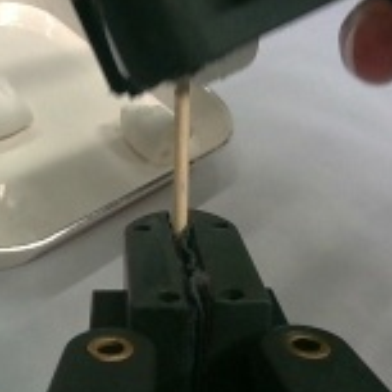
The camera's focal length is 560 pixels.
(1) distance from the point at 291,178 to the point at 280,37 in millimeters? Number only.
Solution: 142
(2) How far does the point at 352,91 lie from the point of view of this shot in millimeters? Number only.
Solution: 358
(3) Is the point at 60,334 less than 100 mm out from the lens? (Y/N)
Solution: N
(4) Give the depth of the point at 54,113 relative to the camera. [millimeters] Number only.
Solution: 238
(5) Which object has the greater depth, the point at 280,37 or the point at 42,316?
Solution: point at 280,37
